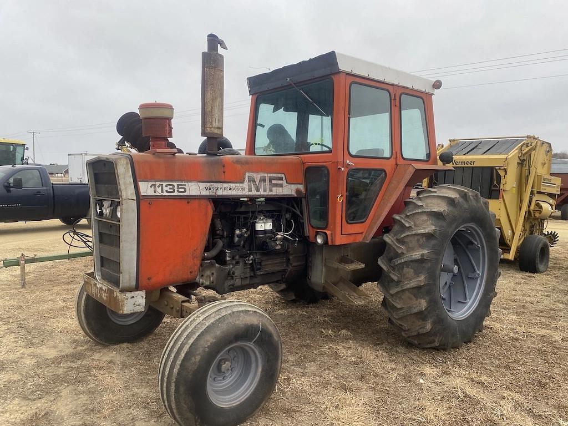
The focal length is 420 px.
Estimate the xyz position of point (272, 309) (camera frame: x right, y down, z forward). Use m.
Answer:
(-0.13, 1.13, 4.95)

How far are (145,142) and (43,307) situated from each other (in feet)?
8.08

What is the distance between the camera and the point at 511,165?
22.6 ft

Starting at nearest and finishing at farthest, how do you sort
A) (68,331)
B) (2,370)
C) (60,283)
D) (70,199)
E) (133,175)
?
(133,175) → (2,370) → (68,331) → (60,283) → (70,199)

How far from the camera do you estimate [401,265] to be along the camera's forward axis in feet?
11.6

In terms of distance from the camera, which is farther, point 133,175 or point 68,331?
point 68,331

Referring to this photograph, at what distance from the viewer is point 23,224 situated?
503 inches

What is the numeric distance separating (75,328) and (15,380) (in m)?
1.05

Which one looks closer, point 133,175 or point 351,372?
point 133,175

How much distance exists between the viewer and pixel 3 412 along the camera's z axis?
9.21 feet

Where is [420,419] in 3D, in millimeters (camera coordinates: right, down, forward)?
(904, 1362, 2797)

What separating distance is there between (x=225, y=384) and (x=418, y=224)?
79.5 inches

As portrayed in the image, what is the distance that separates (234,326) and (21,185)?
989cm

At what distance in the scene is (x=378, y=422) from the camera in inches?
108

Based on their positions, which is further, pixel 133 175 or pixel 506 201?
pixel 506 201

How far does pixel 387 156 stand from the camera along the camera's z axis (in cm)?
399

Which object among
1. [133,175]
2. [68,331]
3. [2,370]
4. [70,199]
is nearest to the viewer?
[133,175]

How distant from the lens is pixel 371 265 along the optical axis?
4.21 metres

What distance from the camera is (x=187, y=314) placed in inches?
116

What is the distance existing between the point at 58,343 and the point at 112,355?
0.65 metres

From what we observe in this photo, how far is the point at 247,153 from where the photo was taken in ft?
14.7

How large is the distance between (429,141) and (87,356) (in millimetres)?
3893

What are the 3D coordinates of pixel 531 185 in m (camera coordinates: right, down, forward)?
(4.26, -0.47, 7.29)
